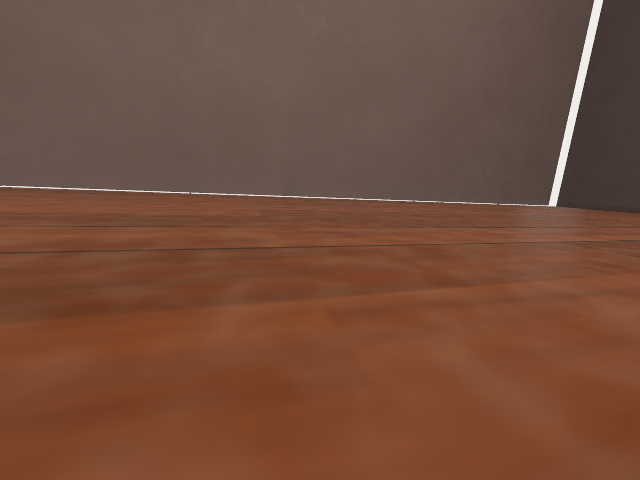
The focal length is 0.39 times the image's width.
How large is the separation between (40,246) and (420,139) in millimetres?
1714

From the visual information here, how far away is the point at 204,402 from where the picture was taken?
87 millimetres

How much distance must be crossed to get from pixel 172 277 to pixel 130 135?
1.332 metres

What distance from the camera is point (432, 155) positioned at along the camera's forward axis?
1.649 m

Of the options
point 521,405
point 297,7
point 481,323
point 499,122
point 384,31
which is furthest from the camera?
point 499,122

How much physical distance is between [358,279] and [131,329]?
0.145m

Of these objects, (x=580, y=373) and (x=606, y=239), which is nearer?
(x=580, y=373)

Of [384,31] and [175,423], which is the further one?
[384,31]

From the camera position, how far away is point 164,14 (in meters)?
1.135

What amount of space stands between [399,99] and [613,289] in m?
1.556

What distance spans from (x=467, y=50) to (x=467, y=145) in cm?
53.2

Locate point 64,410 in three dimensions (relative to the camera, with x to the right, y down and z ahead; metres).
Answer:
(-0.078, 0.052, 0.081)

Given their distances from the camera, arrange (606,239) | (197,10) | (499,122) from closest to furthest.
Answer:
(606,239)
(197,10)
(499,122)

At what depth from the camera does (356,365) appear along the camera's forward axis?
0.109 metres

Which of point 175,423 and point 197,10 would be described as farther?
point 197,10

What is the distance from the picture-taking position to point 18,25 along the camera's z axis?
3.337 feet

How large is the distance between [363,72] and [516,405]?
164.3cm

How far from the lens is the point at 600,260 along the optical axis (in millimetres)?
315

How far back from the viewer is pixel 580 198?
179.7cm

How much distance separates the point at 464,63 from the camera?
1581 mm

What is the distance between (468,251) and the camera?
1.072ft

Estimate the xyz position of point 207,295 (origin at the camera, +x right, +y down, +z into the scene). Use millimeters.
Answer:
(-70, 34, 166)

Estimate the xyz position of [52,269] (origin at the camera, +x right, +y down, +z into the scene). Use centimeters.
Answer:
(-19.7, 2.2, 19.7)
